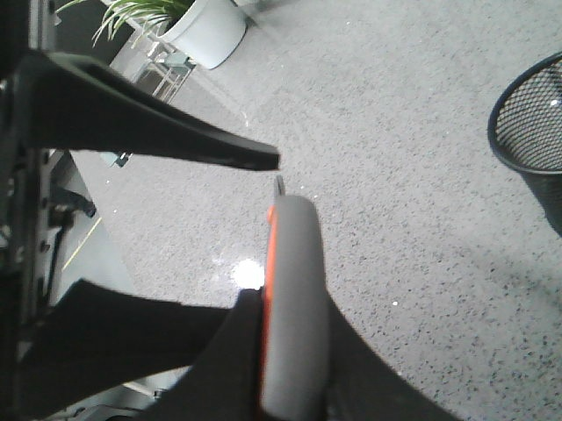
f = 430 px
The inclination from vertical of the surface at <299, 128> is 90 deg.
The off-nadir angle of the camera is 56 deg.
